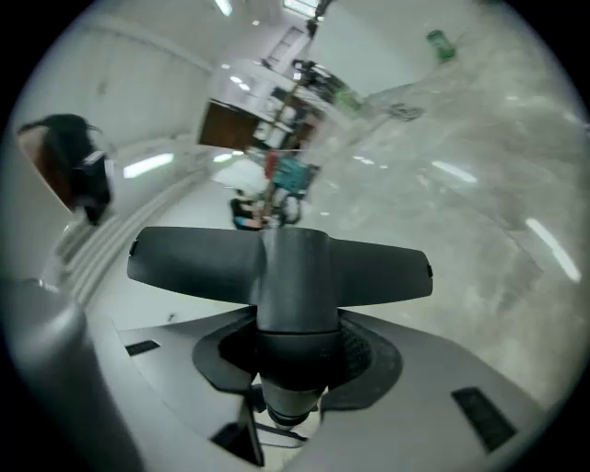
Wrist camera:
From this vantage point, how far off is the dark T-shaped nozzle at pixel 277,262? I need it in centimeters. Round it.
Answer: 7 cm
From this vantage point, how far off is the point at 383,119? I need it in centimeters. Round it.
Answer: 50 cm
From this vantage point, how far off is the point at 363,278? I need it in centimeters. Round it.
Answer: 8 cm
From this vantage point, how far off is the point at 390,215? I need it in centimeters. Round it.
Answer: 36 cm
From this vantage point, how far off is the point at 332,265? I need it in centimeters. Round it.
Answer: 8 cm
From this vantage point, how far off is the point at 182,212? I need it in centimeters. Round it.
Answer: 291 cm
